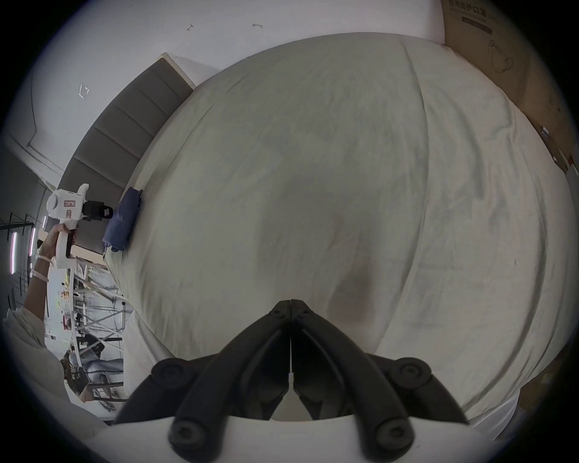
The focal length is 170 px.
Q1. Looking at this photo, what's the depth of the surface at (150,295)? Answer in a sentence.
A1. The surface at (150,295) lies at roughly 8.6 in from the camera.

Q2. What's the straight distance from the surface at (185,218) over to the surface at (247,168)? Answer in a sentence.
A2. The distance separating the surface at (185,218) and the surface at (247,168) is roughly 4.8 in.

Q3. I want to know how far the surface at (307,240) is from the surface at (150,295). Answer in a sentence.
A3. The distance from the surface at (307,240) to the surface at (150,295) is 11.2 in.

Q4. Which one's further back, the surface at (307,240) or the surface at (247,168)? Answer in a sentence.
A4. As for the surface at (307,240) and the surface at (247,168), the farther away is the surface at (247,168).

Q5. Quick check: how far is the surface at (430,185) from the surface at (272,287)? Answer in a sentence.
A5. Going straight from the surface at (430,185) to the surface at (272,287) covers 7.2 in.

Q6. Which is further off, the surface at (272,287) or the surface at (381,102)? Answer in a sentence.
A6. Of the surface at (272,287) and the surface at (381,102), the one with the larger depth is the surface at (381,102).

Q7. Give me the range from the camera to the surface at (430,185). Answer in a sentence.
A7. The surface at (430,185) sits 4.9 in from the camera.

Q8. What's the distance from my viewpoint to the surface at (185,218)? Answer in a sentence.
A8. The surface at (185,218) sits 9.0 in from the camera.

